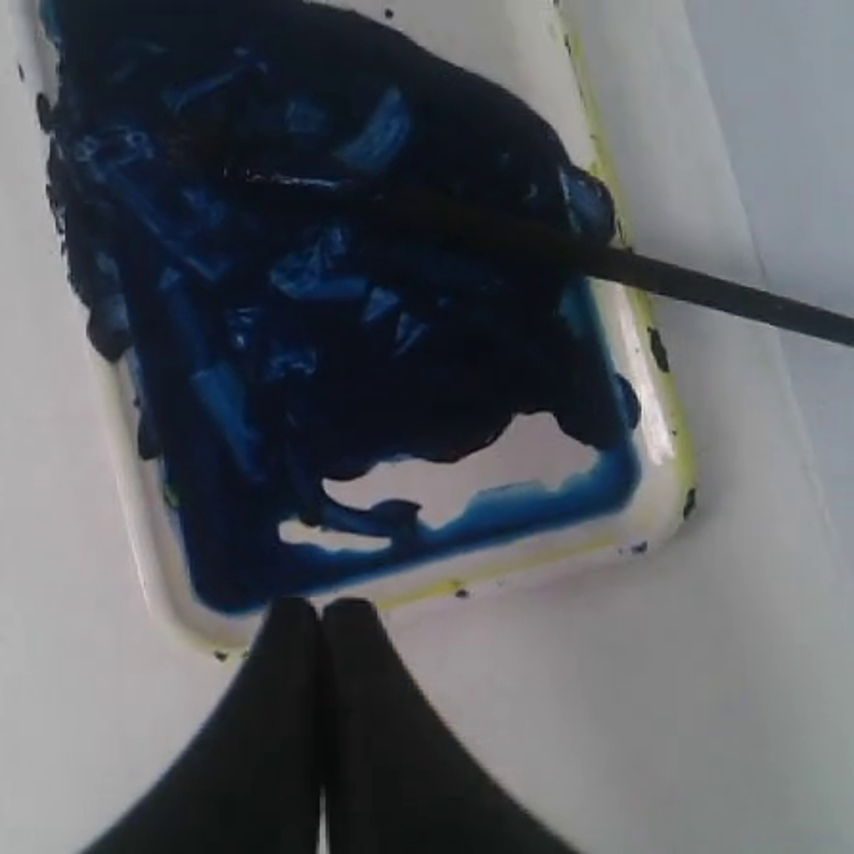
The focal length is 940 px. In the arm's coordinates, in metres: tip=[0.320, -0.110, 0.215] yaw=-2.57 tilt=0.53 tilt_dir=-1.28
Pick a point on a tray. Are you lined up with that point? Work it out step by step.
Tray: at (142, 556)
Going straight down, the gripper lands at: (217, 598)
Gap right in the picture ~ -0.025 m
Gap up in the picture ~ 0.013 m
Picture right, in the arm's axes = (cos(yaw), sin(yaw)) = (cos(-2.57), sin(-2.57)) = (-0.841, -0.541)
Picture up, in the arm's axes = (-sin(yaw), cos(yaw)) = (0.541, -0.841)
Move = gap right * picture right + gap up * picture up = -0.025 * (-0.841, -0.541) + 0.013 * (0.541, -0.841) = (0.028, 0.003) m
New position = tip + move = (0.320, -0.110) + (0.028, 0.003) = (0.348, -0.107) m
Length of the move = sqrt(0.028**2 + 0.003**2) = 0.028 m
Lined up (within 0.02 m)? 0.028 >= 0.02, so no
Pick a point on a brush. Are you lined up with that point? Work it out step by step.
Brush: at (732, 295)
Going straight down, the gripper lands at: (217, 598)
Gap right in the picture ~ 0.177 m
Gap up in the picture ~ 0.106 m
Picture right, in the arm's axes = (cos(yaw), sin(yaw)) = (cos(-2.57), sin(-2.57)) = (-0.841, -0.541)
Picture up, in the arm's axes = (-sin(yaw), cos(yaw)) = (0.541, -0.841)
Move = gap right * picture right + gap up * picture up = 0.177 * (-0.841, -0.541) + 0.106 * (0.541, -0.841) = (-0.092, -0.185) m
New position = tip + move = (0.320, -0.110) + (-0.092, -0.185) = (0.228, -0.295) m
Length of the move = sqrt((-0.092)**2 + (-0.185)**2) = 0.207 m
Lined up (within 0.02 m)? 0.207 >= 0.02, so no
